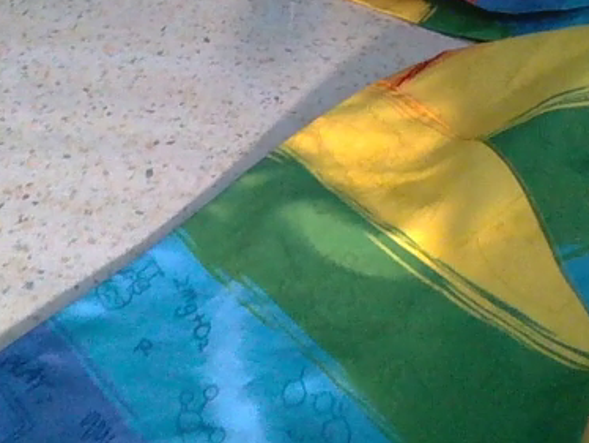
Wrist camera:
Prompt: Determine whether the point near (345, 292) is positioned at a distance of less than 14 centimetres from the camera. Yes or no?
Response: no

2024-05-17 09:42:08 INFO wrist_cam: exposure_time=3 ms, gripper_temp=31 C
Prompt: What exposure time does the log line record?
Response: 3 ms

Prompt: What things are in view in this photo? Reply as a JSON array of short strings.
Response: ["speckled pale surface", "multicoloured fabric with printed drawings"]

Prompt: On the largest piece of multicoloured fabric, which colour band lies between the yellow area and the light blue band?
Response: The green band lies between the yellow area and the light blue band.

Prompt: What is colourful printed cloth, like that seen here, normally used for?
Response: It is normally used to make things such as clothing, covers or decorations.

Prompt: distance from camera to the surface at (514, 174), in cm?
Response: 22.3 centimetres

